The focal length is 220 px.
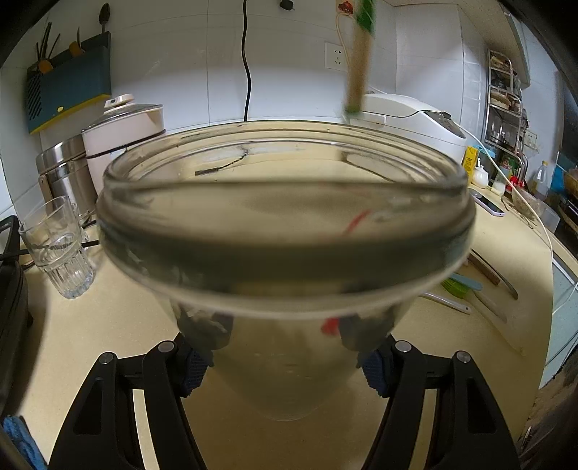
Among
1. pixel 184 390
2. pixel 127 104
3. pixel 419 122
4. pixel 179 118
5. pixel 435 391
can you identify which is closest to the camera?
pixel 184 390

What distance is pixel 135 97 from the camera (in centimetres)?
33.3

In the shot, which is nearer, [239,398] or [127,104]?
[239,398]

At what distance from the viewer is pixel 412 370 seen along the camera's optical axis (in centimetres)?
5.9

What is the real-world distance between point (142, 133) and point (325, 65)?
51.7 cm

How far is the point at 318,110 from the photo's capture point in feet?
1.814

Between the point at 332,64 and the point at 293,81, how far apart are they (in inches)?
5.79

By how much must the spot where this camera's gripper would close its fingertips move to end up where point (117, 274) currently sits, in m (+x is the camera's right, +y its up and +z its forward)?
(-0.208, -0.004, 0.091)

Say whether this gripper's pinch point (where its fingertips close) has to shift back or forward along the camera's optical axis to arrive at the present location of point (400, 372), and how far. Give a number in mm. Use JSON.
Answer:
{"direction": "back", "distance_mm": 69}

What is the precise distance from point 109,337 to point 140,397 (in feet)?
0.244

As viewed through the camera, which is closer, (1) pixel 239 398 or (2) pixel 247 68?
(1) pixel 239 398

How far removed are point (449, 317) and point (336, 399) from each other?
145 millimetres

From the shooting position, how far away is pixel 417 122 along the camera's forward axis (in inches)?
14.28

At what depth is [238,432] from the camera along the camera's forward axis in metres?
0.105

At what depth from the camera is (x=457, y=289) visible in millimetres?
189

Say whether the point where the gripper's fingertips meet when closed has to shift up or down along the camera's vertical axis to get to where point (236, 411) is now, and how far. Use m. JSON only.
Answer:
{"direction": "down", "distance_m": 0.080}

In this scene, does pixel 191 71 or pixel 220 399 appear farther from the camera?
pixel 191 71

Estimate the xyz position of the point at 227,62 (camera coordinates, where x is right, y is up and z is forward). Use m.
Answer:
(-0.131, 0.427, 0.379)

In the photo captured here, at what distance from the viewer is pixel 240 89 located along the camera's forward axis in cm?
43.6

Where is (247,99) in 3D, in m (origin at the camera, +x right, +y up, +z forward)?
(-0.085, 0.349, 0.450)

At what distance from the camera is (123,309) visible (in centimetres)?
18.2

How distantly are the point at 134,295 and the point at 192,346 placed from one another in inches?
6.85

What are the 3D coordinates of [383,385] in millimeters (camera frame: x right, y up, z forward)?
(37, -52, 63)

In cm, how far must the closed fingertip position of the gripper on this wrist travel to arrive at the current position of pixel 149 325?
13.9

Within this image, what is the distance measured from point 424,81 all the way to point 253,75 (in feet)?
1.922

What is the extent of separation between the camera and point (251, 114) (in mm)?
484

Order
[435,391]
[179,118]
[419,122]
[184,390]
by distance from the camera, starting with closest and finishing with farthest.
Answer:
[184,390] → [435,391] → [419,122] → [179,118]
